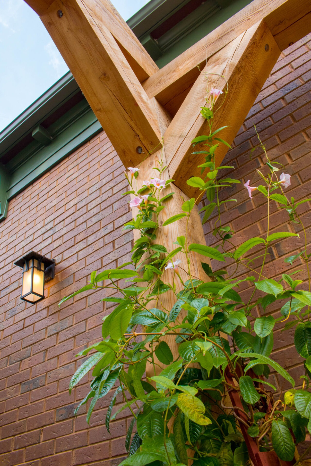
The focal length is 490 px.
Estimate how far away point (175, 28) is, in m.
3.106
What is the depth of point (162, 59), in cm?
316.8
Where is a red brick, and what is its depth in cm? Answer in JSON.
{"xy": [71, 441], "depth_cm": 234.3}
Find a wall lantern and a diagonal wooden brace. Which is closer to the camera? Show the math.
Wall lantern: at (35, 275), depth ~ 291.8 cm
Diagonal wooden brace: at (231, 112), depth ~ 200.4 cm
Depths: 200.4 < 291.8
Closer to the camera: diagonal wooden brace
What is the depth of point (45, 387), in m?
2.622
